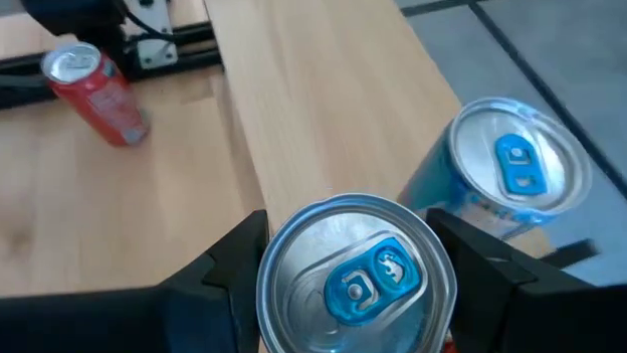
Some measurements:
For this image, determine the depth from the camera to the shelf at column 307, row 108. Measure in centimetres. 28.7cm
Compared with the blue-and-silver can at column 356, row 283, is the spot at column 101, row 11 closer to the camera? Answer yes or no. no
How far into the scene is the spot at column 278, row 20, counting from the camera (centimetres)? 33.5cm
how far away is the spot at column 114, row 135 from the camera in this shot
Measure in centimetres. 40.0cm
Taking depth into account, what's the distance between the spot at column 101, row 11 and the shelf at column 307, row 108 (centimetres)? 28.3cm
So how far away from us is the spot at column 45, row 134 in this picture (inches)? 17.1in
